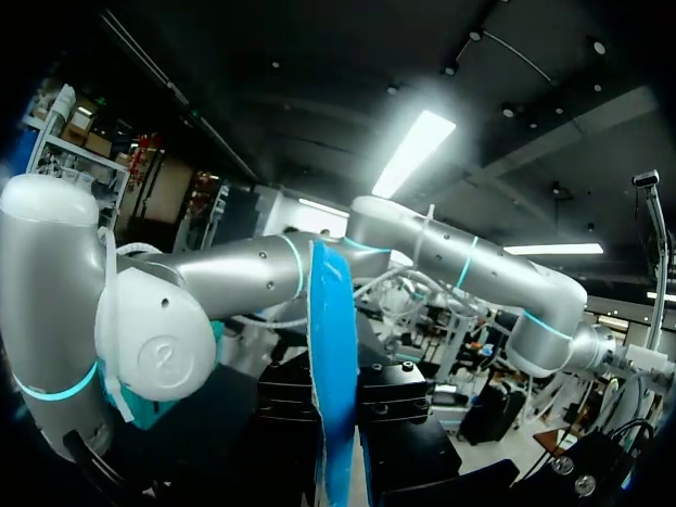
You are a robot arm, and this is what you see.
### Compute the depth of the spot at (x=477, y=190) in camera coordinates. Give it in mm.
Depth: 2632 mm.

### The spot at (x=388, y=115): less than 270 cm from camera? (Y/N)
Y

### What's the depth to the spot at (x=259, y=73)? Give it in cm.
It's 177.5 cm away.

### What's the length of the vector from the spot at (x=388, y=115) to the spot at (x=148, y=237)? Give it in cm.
That's roughly 384.2 cm.

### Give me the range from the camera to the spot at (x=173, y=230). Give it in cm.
331.1 cm from the camera.

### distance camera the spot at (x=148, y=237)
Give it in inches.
The spot at (x=148, y=237) sits about 109.0 in away.

